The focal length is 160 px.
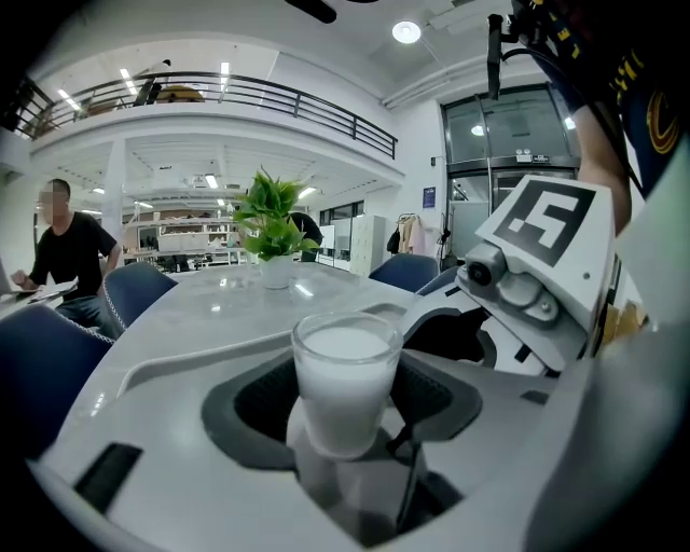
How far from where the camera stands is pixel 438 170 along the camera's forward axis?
2.919 meters

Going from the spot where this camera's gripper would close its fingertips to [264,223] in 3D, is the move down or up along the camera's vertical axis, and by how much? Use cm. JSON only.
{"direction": "up", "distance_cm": 17.5}

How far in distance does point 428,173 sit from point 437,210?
921mm

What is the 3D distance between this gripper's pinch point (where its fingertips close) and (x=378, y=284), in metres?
0.467

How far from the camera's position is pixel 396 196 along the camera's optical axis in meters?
3.913

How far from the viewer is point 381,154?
10.143ft

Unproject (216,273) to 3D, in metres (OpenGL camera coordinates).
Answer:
(-0.570, -0.007, -0.604)

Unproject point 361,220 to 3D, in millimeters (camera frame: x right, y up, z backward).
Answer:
(433, 1429, -4394)

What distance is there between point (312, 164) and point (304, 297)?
12.602ft

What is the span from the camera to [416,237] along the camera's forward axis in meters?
3.137

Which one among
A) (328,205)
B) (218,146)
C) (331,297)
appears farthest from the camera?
(328,205)

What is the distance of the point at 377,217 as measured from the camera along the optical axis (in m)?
4.119

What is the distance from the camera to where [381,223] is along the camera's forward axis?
423.5 centimetres

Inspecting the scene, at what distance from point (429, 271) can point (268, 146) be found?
9.487 feet

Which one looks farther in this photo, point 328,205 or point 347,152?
point 328,205

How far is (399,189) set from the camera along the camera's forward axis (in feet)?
12.479

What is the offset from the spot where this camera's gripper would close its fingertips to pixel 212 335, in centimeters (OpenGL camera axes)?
(-22.1, -5.0, -9.8)

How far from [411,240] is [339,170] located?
8.058ft

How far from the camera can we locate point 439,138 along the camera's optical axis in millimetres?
2700

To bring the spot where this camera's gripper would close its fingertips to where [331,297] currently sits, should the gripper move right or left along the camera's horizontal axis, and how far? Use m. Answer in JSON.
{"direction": "left", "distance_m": 0.046}

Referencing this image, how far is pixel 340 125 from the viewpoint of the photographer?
268.4 cm

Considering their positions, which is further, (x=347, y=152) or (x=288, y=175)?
(x=288, y=175)

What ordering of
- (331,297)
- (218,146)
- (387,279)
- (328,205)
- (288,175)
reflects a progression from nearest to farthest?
(331,297) < (387,279) < (218,146) < (288,175) < (328,205)

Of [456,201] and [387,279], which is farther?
[456,201]

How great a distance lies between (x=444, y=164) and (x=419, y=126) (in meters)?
1.222

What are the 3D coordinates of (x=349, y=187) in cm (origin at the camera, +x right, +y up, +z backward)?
(11.8, 271.0, -485.1)

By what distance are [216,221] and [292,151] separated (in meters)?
1.668
